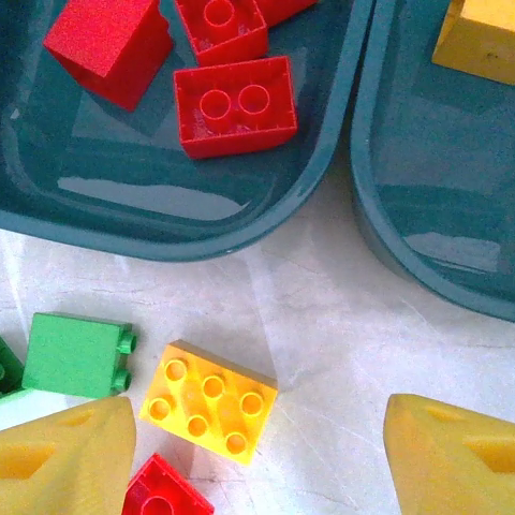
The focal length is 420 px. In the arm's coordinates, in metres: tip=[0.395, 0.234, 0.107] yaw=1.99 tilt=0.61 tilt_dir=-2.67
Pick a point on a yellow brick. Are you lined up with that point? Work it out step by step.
Yellow brick: at (208, 414)
Where the gripper would land if lowered straight down: (264, 374)
Gap right in the picture ~ -0.022 m
Gap up in the picture ~ -0.014 m
Picture right, in the arm's axes = (cos(yaw), sin(yaw)) = (cos(1.99), sin(1.99)) = (-0.407, 0.913)
Picture up, in the arm's axes = (-sin(yaw), cos(yaw)) = (-0.913, -0.407)
Move = gap right * picture right + gap up * picture up = -0.022 * (-0.407, 0.913) + (-0.014) * (-0.913, -0.407) = (0.022, -0.014) m
New position = tip + move = (0.395, 0.234) + (0.022, -0.014) = (0.417, 0.220) m
Length of the move = sqrt(0.022**2 + (-0.014)**2) = 0.026 m
Lined up (within 0.02 m)? 0.026 >= 0.02, so no
